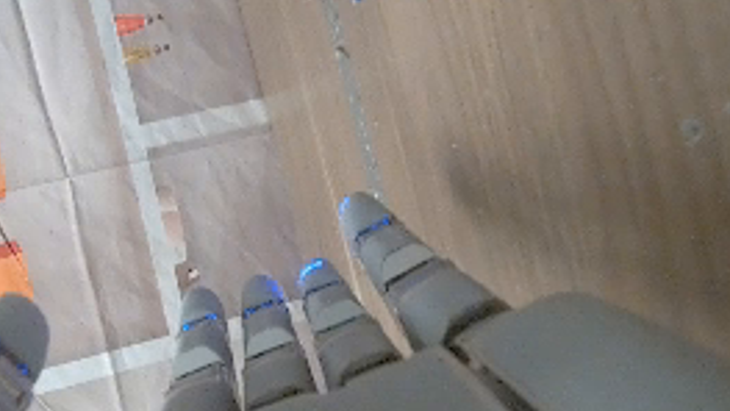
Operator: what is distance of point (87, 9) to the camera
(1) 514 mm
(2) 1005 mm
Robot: 1
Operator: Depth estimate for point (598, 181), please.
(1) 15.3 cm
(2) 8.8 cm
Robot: 1
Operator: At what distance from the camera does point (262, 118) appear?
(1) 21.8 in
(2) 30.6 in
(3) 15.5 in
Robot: 1
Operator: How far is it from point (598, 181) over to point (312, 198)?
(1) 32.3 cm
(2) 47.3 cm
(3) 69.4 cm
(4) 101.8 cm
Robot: 1
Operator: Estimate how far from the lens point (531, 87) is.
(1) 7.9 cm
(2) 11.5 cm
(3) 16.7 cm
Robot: 3
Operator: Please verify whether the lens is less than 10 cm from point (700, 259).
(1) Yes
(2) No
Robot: 2
